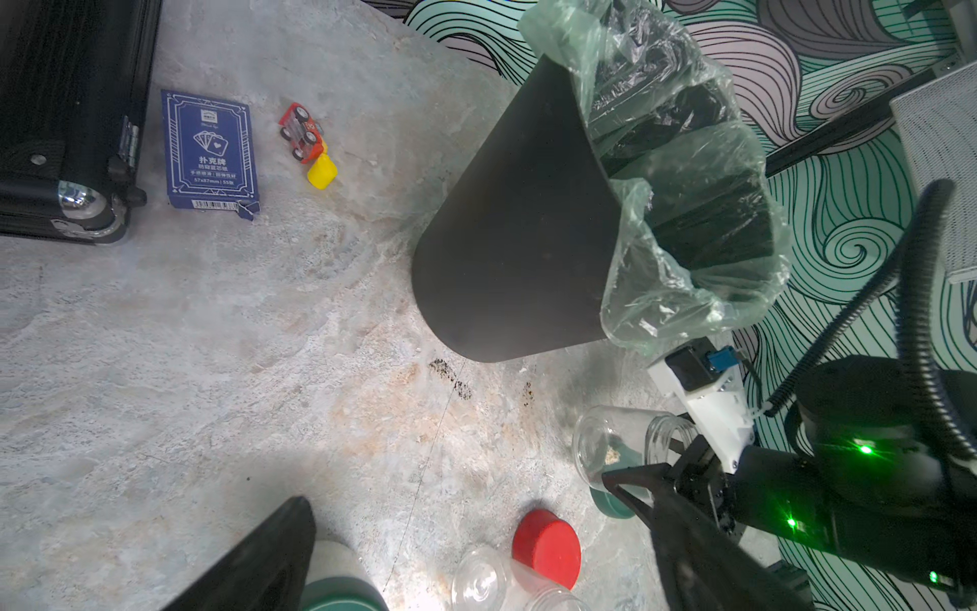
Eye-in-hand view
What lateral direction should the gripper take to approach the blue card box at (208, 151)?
left
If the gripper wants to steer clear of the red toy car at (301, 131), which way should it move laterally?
right
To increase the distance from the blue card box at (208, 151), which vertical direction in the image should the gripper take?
down
